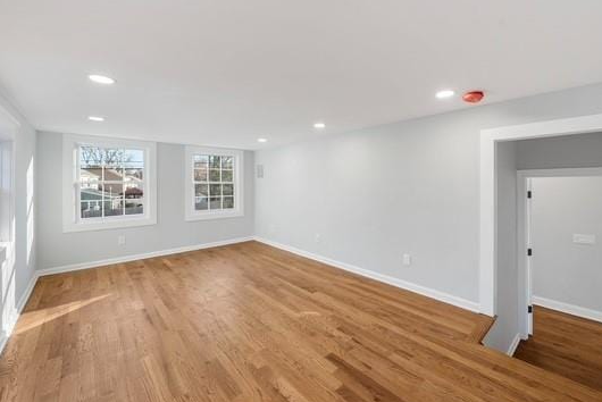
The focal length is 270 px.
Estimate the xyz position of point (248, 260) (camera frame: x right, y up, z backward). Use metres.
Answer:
(-0.93, -1.07, -5.13)

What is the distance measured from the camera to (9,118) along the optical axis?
9.04 ft

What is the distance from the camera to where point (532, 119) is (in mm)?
2311

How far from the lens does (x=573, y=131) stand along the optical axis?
2070 mm

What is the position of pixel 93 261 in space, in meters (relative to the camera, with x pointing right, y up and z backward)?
(-3.47, -1.00, -4.98)

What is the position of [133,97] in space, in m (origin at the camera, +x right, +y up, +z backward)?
(-1.58, 1.01, -2.67)

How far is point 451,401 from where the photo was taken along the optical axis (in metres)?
1.74

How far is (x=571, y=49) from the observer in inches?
57.2

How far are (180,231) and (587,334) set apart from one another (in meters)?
6.86

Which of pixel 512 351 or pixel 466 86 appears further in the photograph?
pixel 512 351

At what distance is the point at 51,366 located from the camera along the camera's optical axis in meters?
2.36

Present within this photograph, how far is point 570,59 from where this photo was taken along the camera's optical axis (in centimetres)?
158

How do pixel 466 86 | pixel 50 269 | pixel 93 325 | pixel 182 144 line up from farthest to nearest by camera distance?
pixel 182 144 → pixel 50 269 → pixel 93 325 → pixel 466 86

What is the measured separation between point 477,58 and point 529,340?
3789mm

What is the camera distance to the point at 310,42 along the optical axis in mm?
1531

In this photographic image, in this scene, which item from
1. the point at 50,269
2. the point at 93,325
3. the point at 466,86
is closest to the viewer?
the point at 466,86

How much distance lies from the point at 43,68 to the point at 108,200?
359 centimetres

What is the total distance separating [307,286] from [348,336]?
1.29 meters

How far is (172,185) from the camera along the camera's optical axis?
18.7 ft

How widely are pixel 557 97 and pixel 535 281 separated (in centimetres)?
334

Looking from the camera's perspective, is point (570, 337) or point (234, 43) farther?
point (570, 337)

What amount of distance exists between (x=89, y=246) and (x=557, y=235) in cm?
760

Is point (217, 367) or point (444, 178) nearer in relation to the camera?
point (217, 367)
